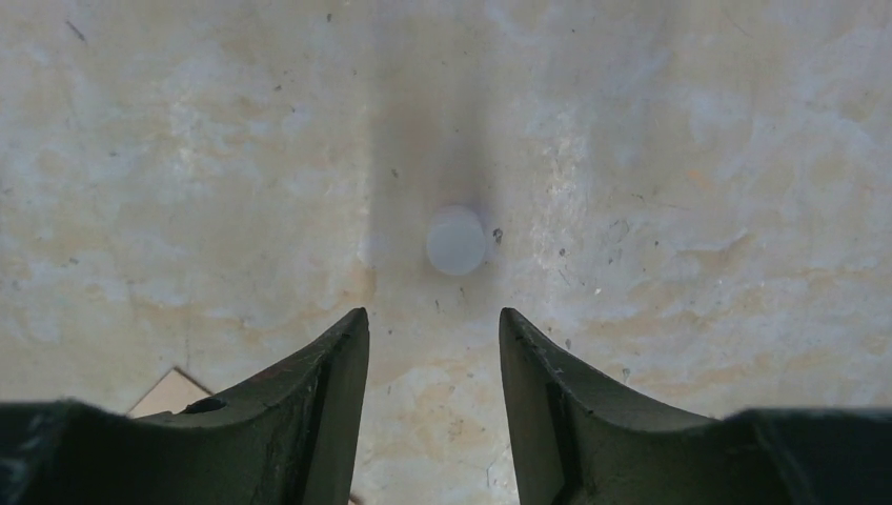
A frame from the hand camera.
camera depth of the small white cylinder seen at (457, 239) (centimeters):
15.2
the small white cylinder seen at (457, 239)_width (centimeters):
1.9
